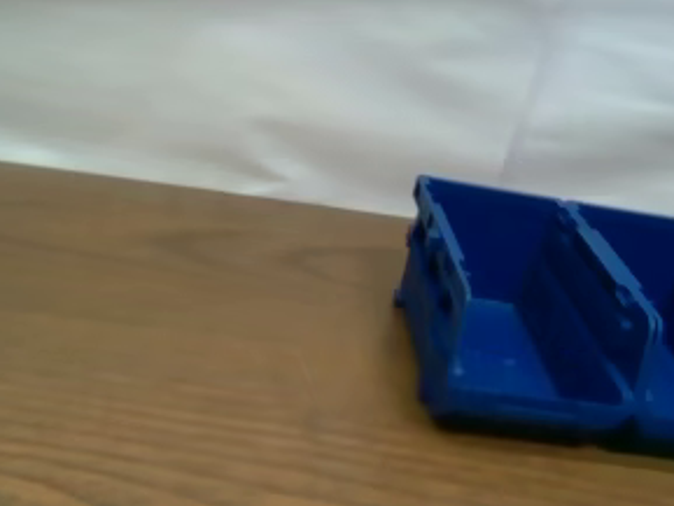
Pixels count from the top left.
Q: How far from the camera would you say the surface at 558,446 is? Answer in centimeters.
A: 41cm
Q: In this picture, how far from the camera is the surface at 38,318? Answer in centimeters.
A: 41cm
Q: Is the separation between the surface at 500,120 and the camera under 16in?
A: nope
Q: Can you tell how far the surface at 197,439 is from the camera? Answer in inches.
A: 14in
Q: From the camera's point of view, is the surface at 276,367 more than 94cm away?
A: nope
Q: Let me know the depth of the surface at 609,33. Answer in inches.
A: 23in
